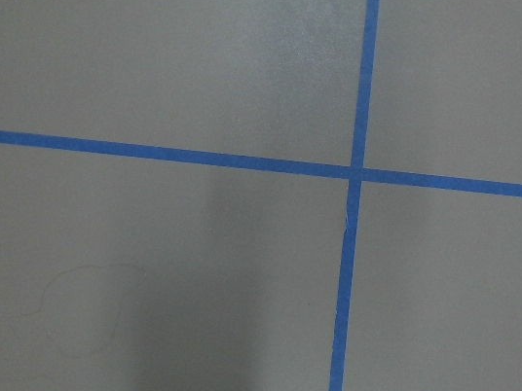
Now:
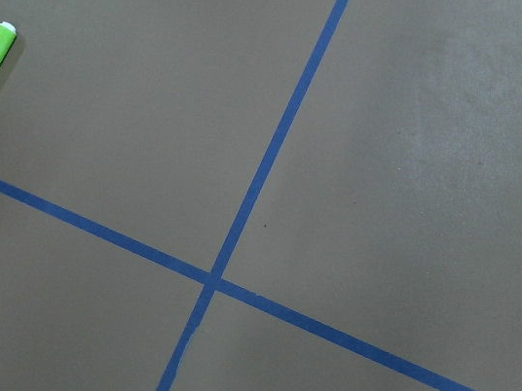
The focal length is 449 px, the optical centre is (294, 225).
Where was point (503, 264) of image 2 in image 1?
[120, 30]
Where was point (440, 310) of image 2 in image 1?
[74, 85]
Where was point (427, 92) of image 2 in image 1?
out of view
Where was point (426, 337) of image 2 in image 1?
[66, 112]
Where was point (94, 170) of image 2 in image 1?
out of view
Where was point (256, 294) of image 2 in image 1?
out of view
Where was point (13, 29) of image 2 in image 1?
out of view
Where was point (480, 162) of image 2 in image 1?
out of view
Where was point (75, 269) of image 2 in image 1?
out of view
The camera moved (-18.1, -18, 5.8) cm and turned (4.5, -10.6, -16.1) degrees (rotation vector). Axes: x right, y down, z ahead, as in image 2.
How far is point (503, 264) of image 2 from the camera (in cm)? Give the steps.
Same point in image 1: (120, 30)
Lens distortion: small
Corrected for the turn = (120, 30) rotated by (-4.5, 10.6, 16.1) degrees = (264, 51)
Disparity in x = 264 - 503 = -239 px
Pixels from centre = 264 - 294 = -30 px
Depth = (focal length * move right - pixels from centre * move ahead) / disparity = (449 * (-18.1) - (-30) * 5.8) / (-239) = (-8126.9 - (-174)) / (-239) = -7952.9 / (-239) = 33.3 cm
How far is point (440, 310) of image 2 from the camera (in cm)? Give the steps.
Same point in image 1: (74, 85)
Lens distortion: small
Corrected for the turn = (74, 85) rotated by (-4.5, 10.6, 16.1) degrees = (210, 90)
Disparity in x = 210 - 440 = -230 px
Pixels from centre = 210 - 294 = -84 px
Depth = (focal length * move right - pixels from centre * move ahead) / disparity = (449 * (-18.1) - (-84) * 5.8) / (-230) = (-8126.9 - (-487.2)) / (-230) = -7639.7 / (-230) = 33.2 cm
